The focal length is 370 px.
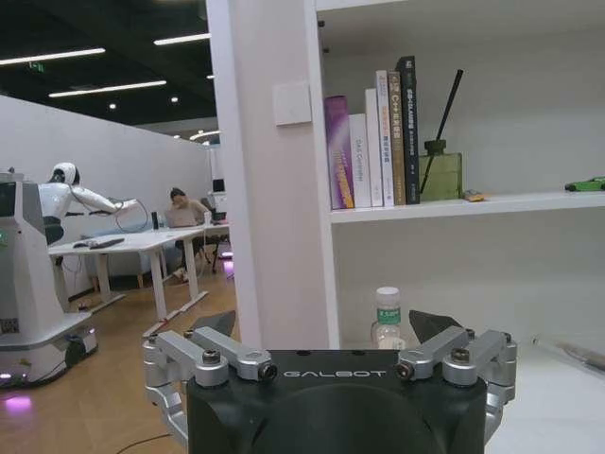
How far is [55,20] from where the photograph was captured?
5.24 m

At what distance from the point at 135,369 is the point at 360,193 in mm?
2373

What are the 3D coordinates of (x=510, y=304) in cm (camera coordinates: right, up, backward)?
(48.6, -16.9, -86.7)

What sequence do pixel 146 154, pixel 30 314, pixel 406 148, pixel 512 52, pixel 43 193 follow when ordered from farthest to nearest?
pixel 146 154 > pixel 43 193 > pixel 30 314 > pixel 512 52 > pixel 406 148

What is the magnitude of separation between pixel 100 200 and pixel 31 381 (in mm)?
1272

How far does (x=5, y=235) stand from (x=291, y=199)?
2.21 metres

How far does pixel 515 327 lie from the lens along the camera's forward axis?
86.9cm

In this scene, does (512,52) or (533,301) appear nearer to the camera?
(512,52)

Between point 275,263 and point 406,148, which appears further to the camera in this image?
point 275,263

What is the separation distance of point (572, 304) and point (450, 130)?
1.611 ft

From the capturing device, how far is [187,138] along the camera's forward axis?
20.838ft

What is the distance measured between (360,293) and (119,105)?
6.47 meters

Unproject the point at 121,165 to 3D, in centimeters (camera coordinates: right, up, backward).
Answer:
(-244.6, 88.6, -496.5)

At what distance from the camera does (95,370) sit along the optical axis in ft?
8.24

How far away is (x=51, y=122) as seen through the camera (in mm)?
3975

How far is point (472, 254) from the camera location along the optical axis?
86.1cm

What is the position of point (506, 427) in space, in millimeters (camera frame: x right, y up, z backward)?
(310, -300, -565)

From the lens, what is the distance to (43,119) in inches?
152.95

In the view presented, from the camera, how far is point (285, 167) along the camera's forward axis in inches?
35.11

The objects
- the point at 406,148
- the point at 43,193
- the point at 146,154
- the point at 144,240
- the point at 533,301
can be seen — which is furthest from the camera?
the point at 146,154

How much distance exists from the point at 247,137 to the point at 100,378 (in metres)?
2.24

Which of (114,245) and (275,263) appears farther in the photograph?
(114,245)

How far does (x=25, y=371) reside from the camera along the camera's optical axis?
230.3cm
